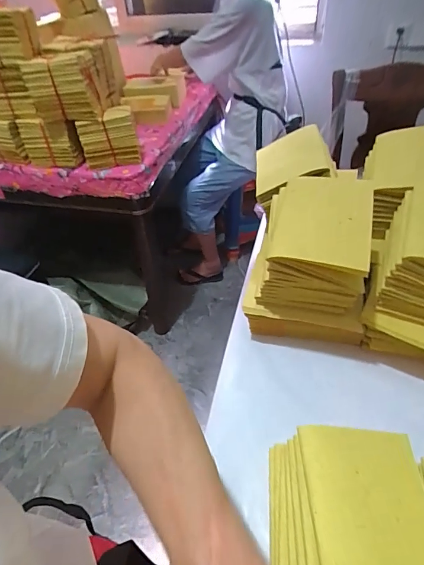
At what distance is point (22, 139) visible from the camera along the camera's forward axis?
1184mm

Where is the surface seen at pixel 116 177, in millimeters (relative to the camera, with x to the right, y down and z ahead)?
(-305, -334, 1176)

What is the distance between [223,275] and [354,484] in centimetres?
164.8

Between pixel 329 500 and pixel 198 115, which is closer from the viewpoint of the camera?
pixel 329 500

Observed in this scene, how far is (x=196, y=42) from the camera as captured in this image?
4.683 feet

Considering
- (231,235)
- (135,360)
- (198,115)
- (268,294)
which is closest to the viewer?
(135,360)

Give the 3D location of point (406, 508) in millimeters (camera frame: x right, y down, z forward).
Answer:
(171, 198, 323)

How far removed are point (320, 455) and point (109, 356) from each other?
223 mm

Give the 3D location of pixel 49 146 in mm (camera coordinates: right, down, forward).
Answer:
(-517, -433, 1173)

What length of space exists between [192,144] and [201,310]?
31.72 inches

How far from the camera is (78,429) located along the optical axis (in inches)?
55.27

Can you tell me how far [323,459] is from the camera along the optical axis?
0.344 metres

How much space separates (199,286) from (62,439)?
96.3 centimetres

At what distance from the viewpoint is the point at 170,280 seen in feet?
6.569

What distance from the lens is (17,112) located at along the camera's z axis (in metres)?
1.130

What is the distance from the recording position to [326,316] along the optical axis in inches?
19.63

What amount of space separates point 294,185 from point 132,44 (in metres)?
2.028

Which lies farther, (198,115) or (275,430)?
(198,115)

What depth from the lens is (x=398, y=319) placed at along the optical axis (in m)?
0.473

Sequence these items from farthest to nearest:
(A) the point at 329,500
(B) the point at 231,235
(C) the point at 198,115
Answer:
(B) the point at 231,235 → (C) the point at 198,115 → (A) the point at 329,500

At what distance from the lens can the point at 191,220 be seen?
1.732 m

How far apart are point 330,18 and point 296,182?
1.767 meters

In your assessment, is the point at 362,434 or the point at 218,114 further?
the point at 218,114
